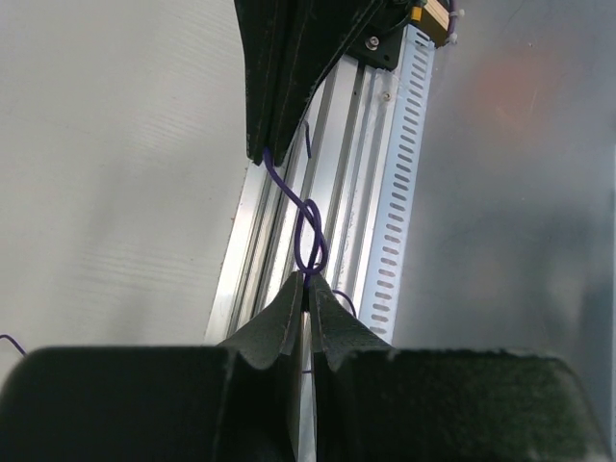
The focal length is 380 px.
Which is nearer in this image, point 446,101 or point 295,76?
point 295,76

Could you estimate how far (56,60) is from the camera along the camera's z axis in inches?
10.57

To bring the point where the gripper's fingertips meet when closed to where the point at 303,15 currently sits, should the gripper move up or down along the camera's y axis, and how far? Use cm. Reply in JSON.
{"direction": "up", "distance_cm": 7.0}

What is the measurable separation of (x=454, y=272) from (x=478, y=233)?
58 millimetres

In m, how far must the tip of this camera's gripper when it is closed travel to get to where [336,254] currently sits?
0.19

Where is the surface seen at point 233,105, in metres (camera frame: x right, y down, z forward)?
(-0.065, -0.111, 0.319)

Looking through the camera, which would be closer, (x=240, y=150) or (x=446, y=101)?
(x=240, y=150)

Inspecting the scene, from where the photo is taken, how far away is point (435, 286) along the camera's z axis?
14.86 inches

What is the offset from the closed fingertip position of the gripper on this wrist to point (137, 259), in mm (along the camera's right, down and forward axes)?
(-124, -1, 123)

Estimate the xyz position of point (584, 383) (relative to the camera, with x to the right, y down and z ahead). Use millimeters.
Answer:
(329, 176, 448)

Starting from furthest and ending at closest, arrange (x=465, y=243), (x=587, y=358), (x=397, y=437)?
1. (x=587, y=358)
2. (x=465, y=243)
3. (x=397, y=437)

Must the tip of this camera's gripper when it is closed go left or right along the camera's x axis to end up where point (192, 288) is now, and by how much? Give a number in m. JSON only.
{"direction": "left", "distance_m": 0.087}

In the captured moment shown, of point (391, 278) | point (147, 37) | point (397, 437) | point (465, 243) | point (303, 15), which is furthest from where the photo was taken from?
point (465, 243)

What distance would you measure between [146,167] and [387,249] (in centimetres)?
22.1

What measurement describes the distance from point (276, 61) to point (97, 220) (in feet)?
0.72

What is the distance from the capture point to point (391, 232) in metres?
0.37

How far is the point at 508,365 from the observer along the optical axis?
0.03 m

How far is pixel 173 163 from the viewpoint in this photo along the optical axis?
29.2cm

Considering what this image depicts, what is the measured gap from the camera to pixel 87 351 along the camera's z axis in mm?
33

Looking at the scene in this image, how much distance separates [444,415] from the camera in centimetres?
3.0

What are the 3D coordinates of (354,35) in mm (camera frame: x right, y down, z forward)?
(11, -52, 97)

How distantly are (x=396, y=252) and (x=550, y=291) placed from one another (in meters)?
0.23

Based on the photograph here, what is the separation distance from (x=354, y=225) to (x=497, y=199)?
194 mm

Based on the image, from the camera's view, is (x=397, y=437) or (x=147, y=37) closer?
(x=397, y=437)

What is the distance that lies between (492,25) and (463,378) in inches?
22.24

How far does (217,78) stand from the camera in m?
0.32

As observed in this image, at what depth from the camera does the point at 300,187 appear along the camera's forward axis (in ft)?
1.10
